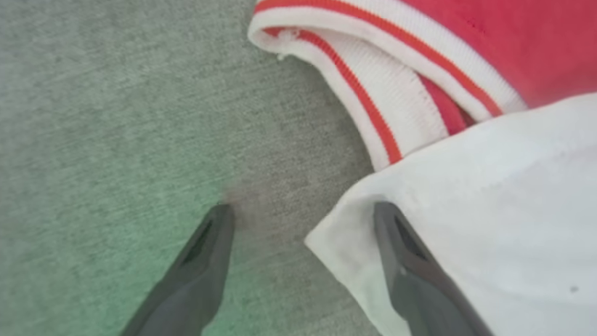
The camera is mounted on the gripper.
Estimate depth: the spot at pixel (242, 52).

roughly 108 mm

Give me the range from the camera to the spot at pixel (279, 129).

roughly 109 mm

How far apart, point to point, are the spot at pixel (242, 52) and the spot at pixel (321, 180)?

roughly 46 mm

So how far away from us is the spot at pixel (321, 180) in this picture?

roughly 110 mm

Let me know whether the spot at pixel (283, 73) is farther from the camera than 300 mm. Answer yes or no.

no

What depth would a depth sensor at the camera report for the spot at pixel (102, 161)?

roughly 108 mm

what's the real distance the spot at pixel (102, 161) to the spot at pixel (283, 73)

roughly 60 mm

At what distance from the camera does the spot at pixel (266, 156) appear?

roughly 109 mm

